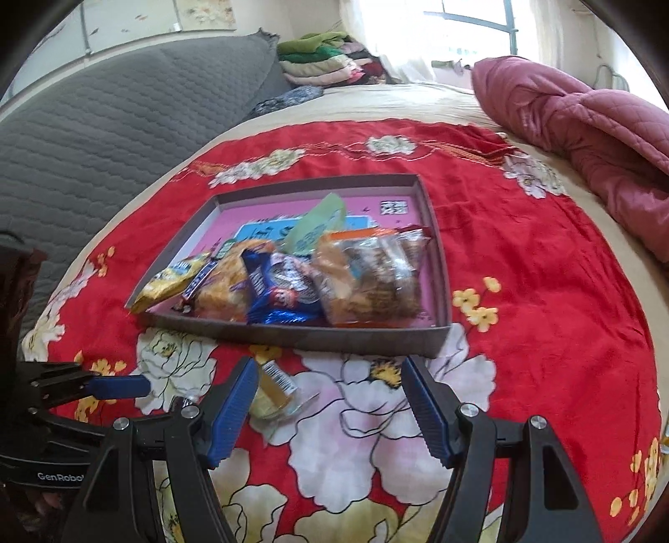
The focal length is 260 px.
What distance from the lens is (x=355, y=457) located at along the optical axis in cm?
12.8

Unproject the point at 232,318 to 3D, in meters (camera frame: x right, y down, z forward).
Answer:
(-0.080, 0.021, 0.195)

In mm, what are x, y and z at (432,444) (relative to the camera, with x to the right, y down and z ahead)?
(35, 53, 73)

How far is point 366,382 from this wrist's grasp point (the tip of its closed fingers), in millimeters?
45

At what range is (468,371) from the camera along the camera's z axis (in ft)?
0.48

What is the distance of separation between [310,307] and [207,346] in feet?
0.32

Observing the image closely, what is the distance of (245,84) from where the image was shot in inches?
38.00

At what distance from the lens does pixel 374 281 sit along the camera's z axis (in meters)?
0.15

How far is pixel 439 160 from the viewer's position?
350 millimetres

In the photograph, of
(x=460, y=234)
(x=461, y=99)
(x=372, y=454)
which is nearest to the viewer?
(x=372, y=454)

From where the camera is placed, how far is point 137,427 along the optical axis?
0.06 metres

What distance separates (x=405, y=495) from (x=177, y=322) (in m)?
0.21

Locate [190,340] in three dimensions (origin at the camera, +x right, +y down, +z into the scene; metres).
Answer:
(-0.127, 0.043, 0.203)

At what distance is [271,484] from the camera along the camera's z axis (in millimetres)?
121

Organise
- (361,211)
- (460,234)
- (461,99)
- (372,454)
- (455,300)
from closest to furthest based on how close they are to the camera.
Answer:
(372,454) < (455,300) < (460,234) < (361,211) < (461,99)

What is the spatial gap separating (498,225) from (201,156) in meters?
0.75

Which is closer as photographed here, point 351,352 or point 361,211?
point 351,352

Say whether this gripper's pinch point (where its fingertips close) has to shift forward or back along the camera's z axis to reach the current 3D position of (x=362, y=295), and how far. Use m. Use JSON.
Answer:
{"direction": "forward", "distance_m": 0.027}

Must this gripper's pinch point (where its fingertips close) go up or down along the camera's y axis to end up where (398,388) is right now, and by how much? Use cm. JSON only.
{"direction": "down", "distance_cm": 2.6}

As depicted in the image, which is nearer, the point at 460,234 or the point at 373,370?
the point at 373,370

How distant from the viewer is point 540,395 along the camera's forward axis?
114 millimetres

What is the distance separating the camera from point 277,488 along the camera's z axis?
4.67 inches

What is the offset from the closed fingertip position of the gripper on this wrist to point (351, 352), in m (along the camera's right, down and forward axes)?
(0.013, 0.005, 0.046)

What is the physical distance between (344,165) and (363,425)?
1.212ft

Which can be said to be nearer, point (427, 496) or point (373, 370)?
point (427, 496)

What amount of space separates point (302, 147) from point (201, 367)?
0.47 meters

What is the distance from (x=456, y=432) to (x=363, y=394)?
94 mm
